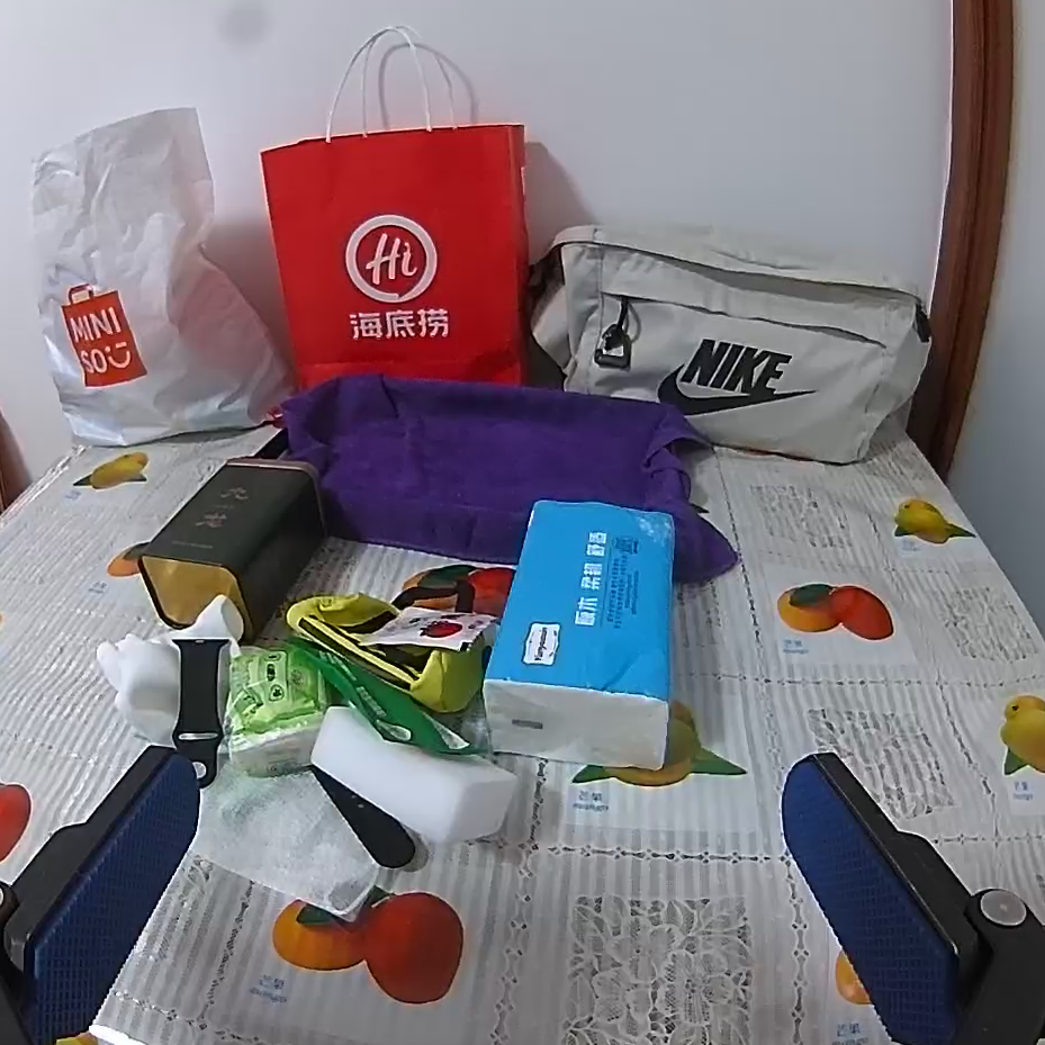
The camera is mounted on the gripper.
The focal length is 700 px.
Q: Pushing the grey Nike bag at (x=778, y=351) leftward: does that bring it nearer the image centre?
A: yes
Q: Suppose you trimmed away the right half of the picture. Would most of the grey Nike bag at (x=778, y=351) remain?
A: no
